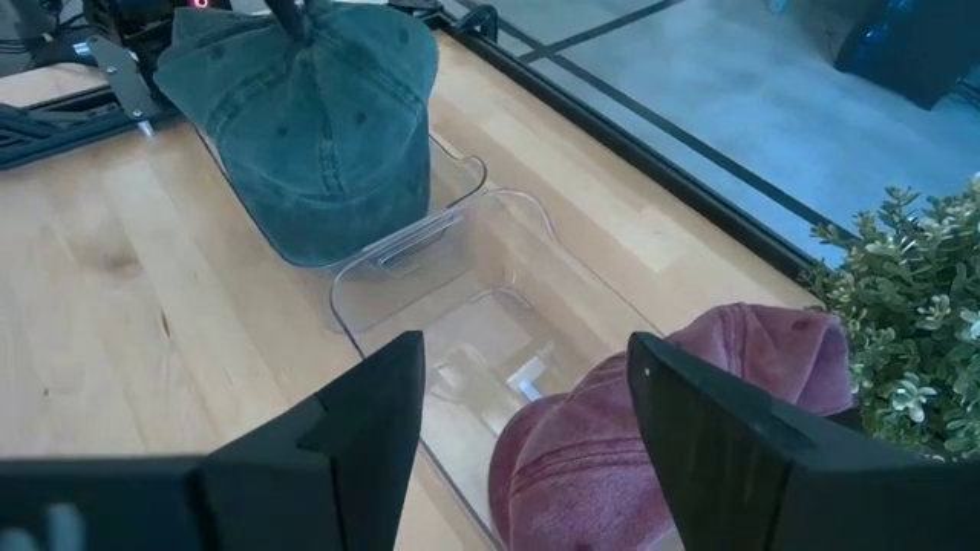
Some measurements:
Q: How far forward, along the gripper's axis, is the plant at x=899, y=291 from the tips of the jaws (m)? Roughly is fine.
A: 0.15 m
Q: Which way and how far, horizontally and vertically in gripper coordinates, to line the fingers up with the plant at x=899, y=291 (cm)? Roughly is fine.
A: 21 cm right; 4 cm down
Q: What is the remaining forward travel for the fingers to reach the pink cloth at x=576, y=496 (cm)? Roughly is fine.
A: 5 cm
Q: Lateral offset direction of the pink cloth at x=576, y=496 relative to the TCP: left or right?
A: Right
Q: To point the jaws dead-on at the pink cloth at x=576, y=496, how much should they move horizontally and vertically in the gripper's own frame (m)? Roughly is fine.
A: 0.02 m right; 0.08 m down
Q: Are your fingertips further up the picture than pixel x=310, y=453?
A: Yes
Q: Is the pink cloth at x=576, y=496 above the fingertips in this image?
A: No
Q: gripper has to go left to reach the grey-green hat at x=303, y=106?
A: Yes
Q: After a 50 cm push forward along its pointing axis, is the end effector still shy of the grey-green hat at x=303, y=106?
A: No
